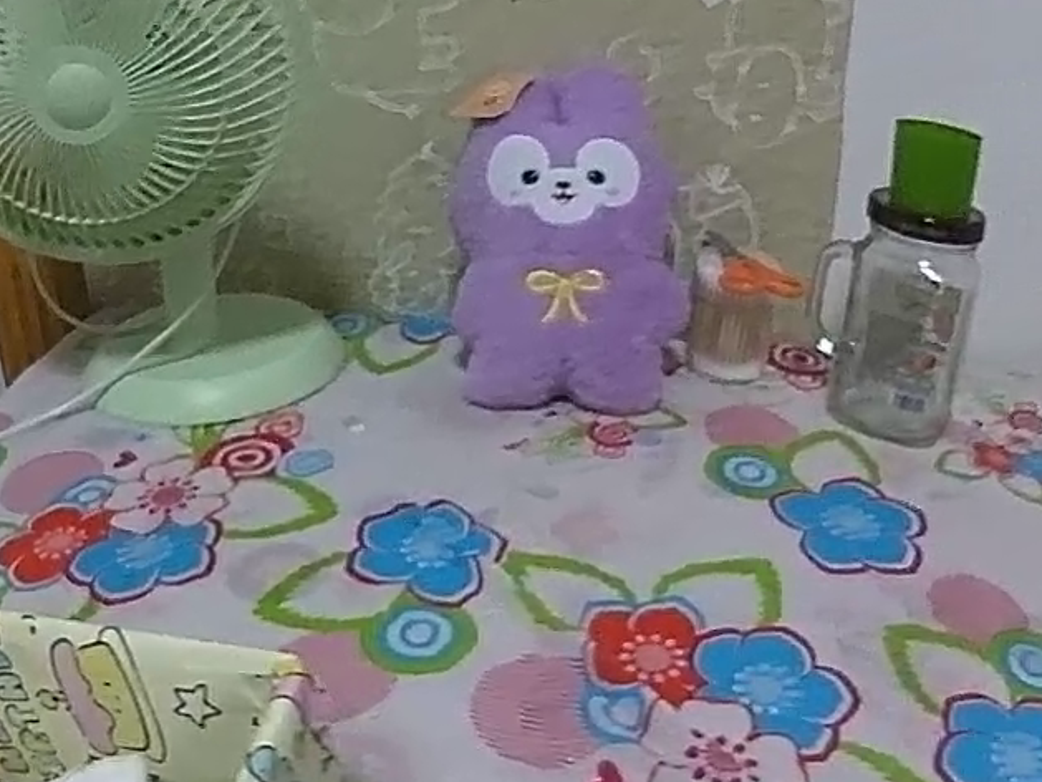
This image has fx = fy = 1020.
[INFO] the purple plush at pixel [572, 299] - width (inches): 5
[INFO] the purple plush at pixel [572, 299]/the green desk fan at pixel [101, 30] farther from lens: purple plush
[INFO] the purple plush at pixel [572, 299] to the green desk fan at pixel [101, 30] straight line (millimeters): 297
